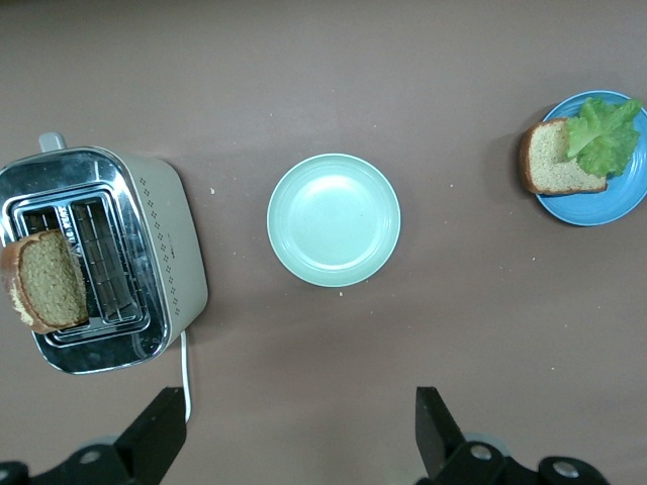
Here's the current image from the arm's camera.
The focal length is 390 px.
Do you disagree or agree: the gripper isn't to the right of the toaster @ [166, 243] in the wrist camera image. disagree
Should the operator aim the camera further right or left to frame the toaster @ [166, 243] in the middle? left
